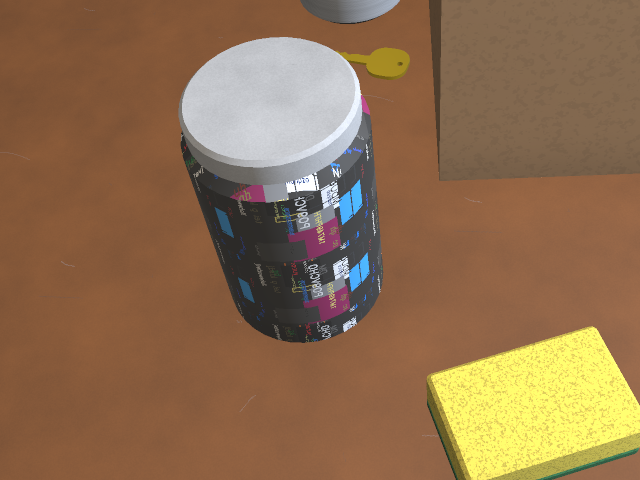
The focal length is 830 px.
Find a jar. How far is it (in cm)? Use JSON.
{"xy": [286, 184], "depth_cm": 34.5}
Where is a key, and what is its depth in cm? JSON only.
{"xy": [382, 62], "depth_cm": 56.7}
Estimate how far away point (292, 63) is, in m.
0.366
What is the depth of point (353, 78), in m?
0.356
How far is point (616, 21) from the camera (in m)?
0.404
